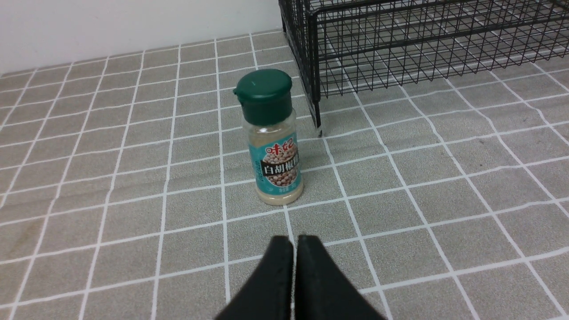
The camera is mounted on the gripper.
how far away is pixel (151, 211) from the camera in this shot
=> 325 mm
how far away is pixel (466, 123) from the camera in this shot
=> 365 mm
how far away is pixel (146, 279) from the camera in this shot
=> 277 mm
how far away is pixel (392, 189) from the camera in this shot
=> 316 mm
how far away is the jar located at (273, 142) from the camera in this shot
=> 272 mm
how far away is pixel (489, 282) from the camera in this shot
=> 251 mm
